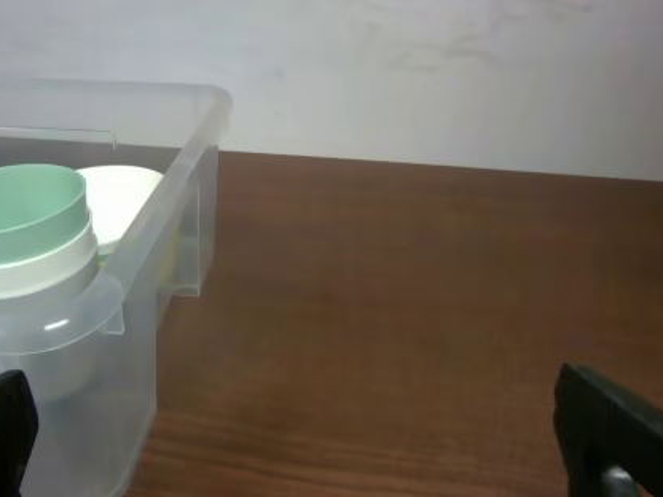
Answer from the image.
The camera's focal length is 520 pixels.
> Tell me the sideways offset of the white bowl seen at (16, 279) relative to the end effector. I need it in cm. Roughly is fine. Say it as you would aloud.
left twelve centimetres
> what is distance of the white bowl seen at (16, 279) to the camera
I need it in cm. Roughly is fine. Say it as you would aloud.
twenty-three centimetres
